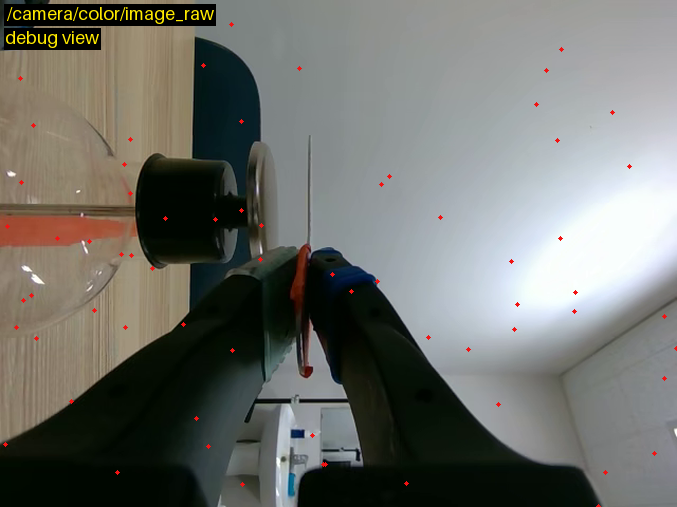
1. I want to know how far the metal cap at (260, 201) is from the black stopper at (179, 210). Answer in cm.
2.6 centimeters.
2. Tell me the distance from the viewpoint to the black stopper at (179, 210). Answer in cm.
13.0 centimeters.
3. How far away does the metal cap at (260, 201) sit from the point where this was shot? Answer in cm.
13.0 centimeters.
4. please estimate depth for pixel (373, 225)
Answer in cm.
139.2 centimeters.
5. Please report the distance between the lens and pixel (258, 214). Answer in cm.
13.0 centimeters.
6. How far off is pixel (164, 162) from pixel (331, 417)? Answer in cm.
266.2 centimeters.
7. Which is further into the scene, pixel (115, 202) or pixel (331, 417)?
Pixel (331, 417).
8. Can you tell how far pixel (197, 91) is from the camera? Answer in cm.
54.7 centimeters.
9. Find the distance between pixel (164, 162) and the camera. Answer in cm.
13.6 centimeters.
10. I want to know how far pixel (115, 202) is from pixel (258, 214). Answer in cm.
4.5 centimeters.
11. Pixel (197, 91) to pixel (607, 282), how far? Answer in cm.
173.6 centimeters.
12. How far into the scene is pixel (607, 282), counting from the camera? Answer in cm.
167.7 centimeters.
